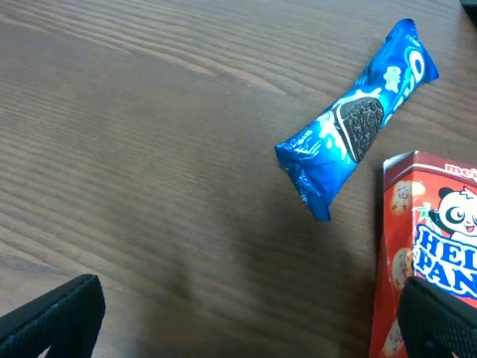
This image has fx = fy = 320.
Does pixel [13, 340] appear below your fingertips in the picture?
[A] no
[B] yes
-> [B]
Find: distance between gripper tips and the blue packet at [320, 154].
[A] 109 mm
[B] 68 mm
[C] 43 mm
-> [A]
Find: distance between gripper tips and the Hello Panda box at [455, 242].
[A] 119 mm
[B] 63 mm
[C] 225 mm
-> [A]
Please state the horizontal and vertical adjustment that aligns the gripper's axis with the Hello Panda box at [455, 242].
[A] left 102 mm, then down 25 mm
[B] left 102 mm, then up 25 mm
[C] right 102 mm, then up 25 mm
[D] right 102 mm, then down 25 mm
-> [D]
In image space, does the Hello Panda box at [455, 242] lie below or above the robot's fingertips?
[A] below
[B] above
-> [B]
